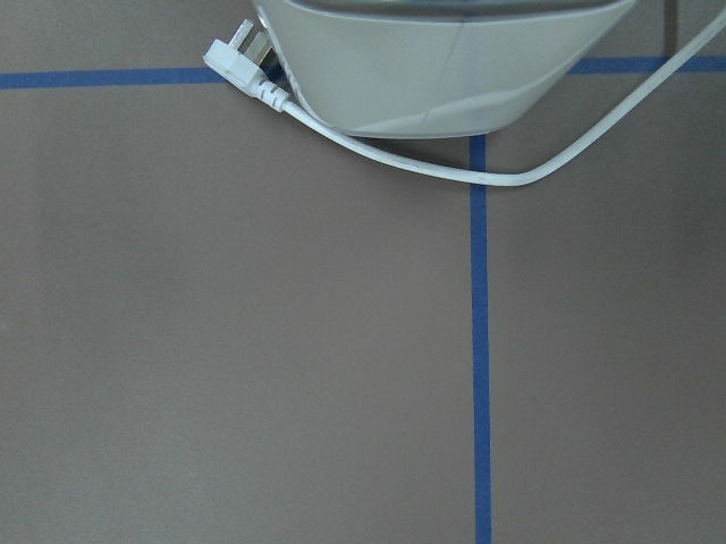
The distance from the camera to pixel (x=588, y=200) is 32.7cm.
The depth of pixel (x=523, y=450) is 33.0cm.
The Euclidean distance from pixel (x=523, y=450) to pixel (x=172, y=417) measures 22.3cm.
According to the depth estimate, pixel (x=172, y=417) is 33.5cm from the camera.
